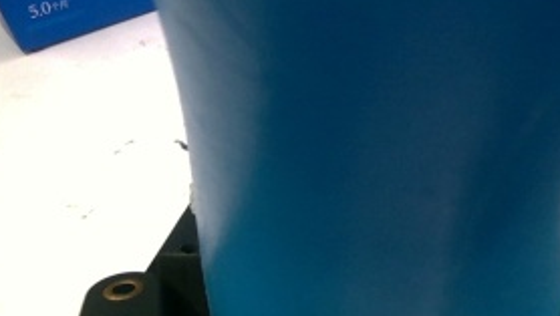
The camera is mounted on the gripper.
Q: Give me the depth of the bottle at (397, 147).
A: The camera is 0.047 metres from the bottle at (397, 147).
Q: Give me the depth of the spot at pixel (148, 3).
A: The camera is 0.435 metres from the spot at pixel (148, 3).
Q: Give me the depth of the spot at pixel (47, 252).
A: The camera is 0.219 metres from the spot at pixel (47, 252).
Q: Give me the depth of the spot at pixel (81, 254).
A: The camera is 0.216 metres from the spot at pixel (81, 254).
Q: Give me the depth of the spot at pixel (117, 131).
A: The camera is 0.292 metres from the spot at pixel (117, 131).
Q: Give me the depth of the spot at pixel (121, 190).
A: The camera is 0.248 metres from the spot at pixel (121, 190).
